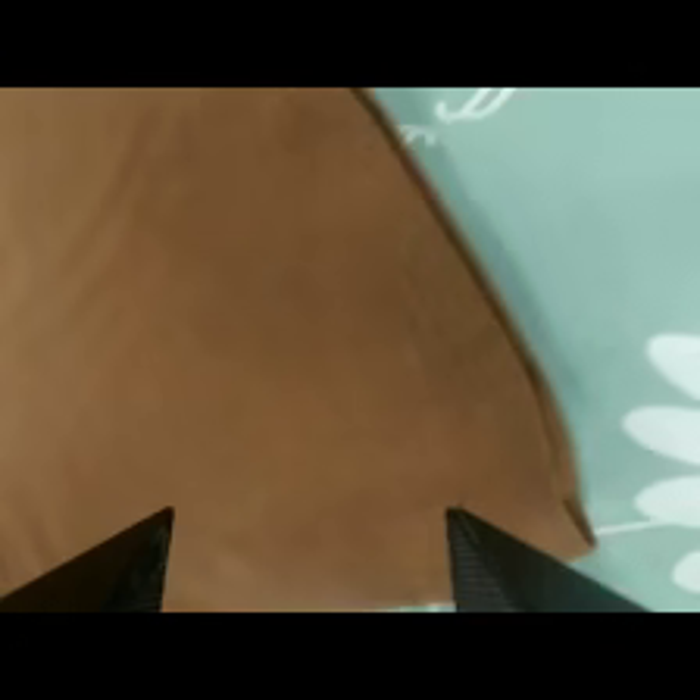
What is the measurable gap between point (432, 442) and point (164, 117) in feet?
0.435

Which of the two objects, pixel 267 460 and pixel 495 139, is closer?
pixel 495 139

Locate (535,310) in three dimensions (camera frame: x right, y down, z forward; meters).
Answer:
(0.064, -0.021, 0.197)

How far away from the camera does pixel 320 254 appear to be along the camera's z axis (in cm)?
22.1

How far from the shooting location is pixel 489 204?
19.3 cm

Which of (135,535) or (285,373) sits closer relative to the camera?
(135,535)

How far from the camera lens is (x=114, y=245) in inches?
10.05

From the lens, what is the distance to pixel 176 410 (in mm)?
276

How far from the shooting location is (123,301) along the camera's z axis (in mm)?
264

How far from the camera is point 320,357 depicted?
0.236m

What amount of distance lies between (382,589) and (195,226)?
0.146 metres

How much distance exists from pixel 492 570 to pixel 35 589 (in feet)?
0.318

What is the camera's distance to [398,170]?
0.201 meters

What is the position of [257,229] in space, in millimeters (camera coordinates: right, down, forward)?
(-15, -50, 226)

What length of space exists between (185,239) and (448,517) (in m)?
0.124

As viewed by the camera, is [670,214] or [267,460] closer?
[670,214]

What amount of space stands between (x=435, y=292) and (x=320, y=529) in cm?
10.5

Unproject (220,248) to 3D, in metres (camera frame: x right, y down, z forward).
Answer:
(-0.027, -0.046, 0.235)

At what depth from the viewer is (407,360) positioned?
0.222m

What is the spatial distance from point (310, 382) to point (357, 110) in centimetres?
8.8

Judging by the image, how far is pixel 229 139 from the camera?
0.216 m
